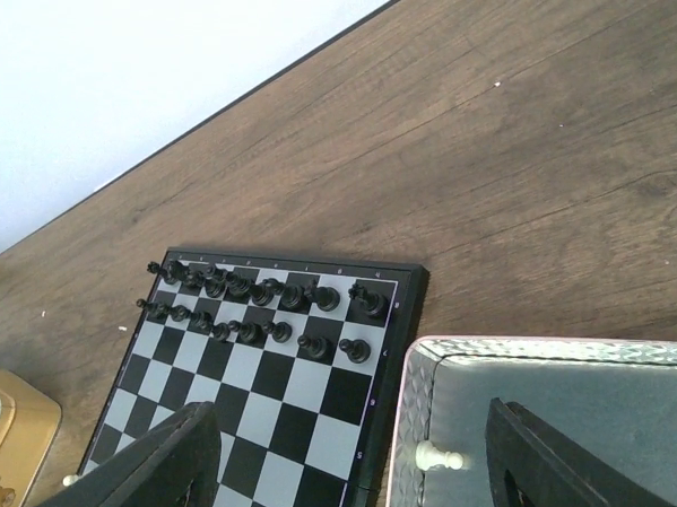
tool tip to the pink tray at <618, 412>: 0.185 metres
